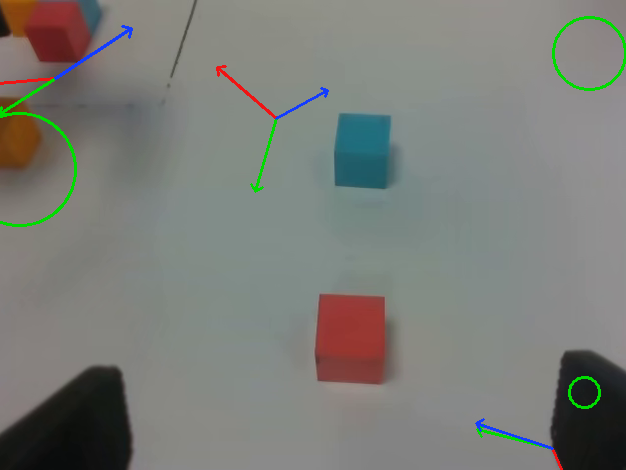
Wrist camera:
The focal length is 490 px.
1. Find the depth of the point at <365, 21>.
0.604 metres.
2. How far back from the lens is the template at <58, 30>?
0.533 metres.
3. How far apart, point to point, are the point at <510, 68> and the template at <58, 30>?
0.495 metres.
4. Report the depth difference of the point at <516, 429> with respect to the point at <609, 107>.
-0.173 metres.
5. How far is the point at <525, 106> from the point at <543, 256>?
0.184 metres.
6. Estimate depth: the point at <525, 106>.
0.514 metres.
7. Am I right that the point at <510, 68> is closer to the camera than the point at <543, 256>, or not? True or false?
False.
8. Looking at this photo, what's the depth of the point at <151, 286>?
0.402 metres.
